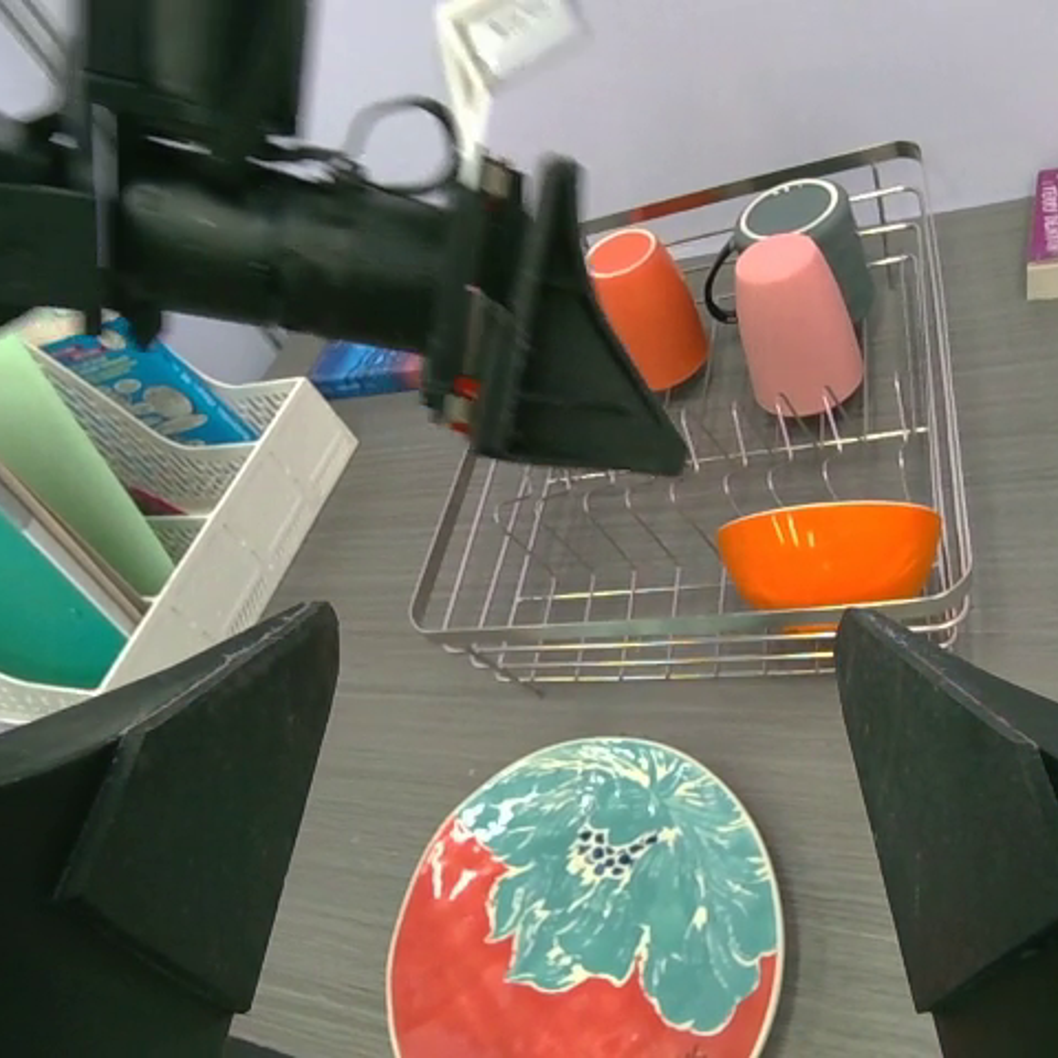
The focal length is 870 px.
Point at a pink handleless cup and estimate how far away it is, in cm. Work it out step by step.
Location: (794, 318)
Endpoints: (773, 236), (818, 413)
Apparent size = √((818 - 773)² + (413 - 236)²) = 183 px
Actual size ≈ 12.2 cm
Distance = focal length · actual size / apparent size = 870 · 12.2 / 183 = 58.0 cm
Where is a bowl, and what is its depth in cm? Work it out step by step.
Location: (807, 556)
Endpoints: (723, 562), (938, 546)
Apparent size = √((938 - 723)² + (562 - 546)²) = 216 px
Actual size ≈ 10.6 cm
Distance = focal length · actual size / apparent size = 870 · 10.6 / 216 = 42.7 cm
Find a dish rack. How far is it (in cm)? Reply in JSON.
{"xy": [563, 574], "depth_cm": 63.1}
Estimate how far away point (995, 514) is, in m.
0.527
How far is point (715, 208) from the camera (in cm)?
77.7
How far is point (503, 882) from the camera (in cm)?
48.4
